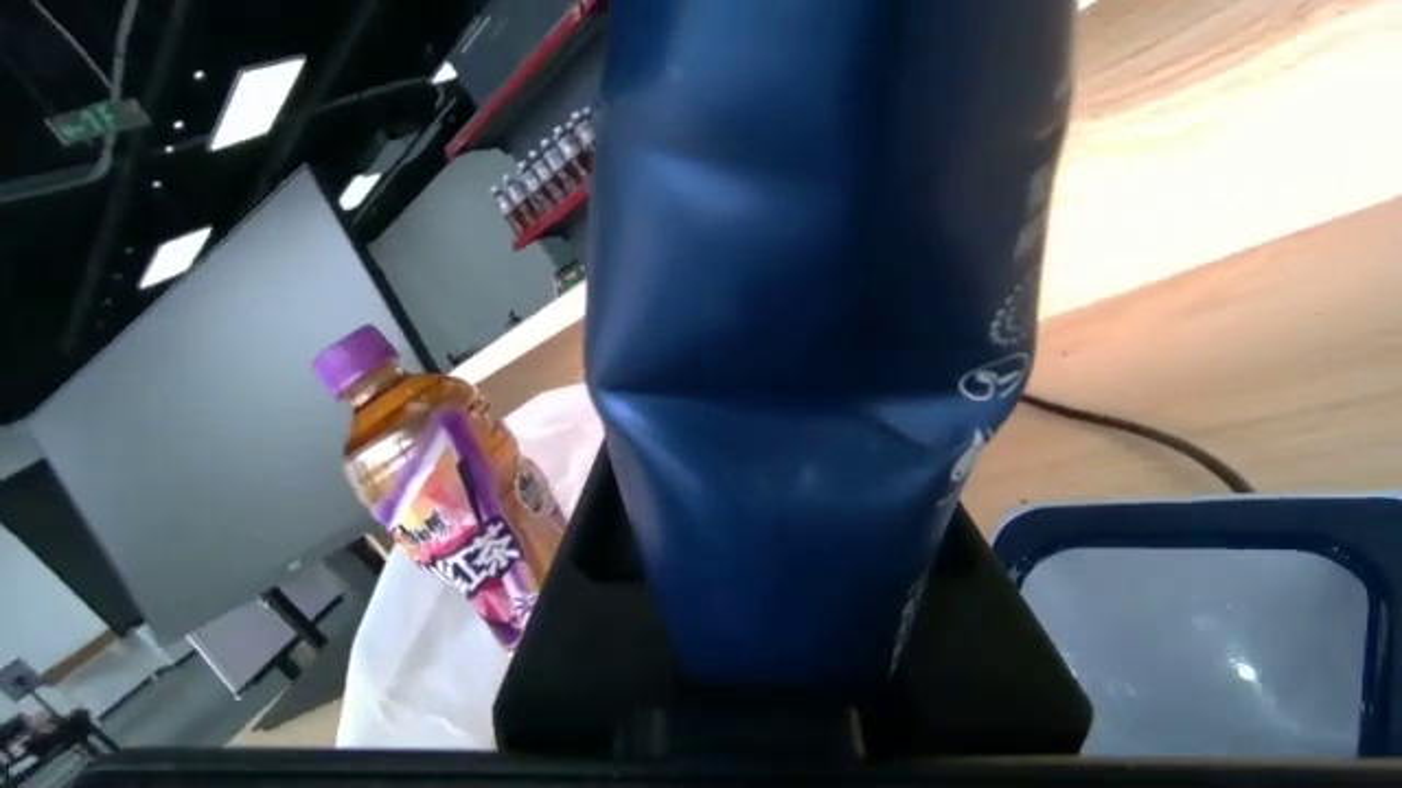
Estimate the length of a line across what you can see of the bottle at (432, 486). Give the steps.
Actual size ~ 6.0 cm
Endpoints: (386, 526), (502, 427)
Apparent size = sqrt((502 - 386)**2 + (526 - 427)**2) = 153 px
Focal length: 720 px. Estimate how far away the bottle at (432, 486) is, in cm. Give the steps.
Distance from the camera = focal length * actual size / apparent size = 720 * 6.0 / 153 = 28.2 cm
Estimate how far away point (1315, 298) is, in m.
0.33
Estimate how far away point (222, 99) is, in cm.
395.6
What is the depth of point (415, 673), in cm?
35.7
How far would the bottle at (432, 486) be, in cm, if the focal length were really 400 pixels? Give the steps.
Distance from the camera = focal length * actual size / apparent size = 400 * 6.0 / 153 = 15.7 cm
